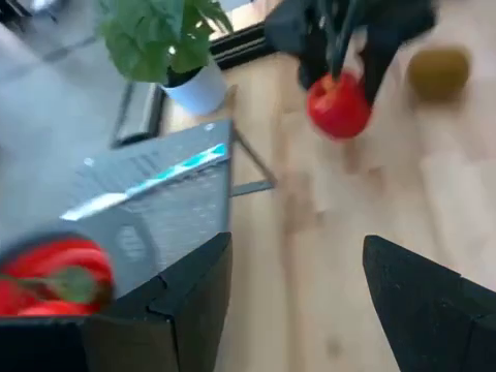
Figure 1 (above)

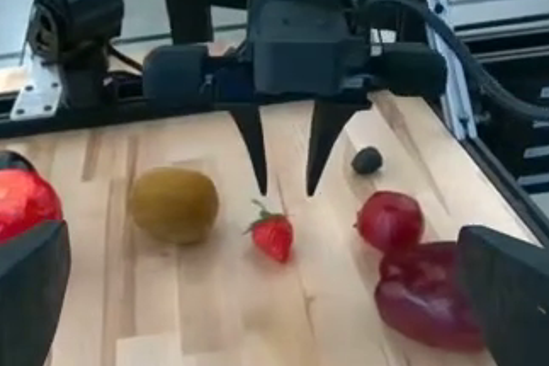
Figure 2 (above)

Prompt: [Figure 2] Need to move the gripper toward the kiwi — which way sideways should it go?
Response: left

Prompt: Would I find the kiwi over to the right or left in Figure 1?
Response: right

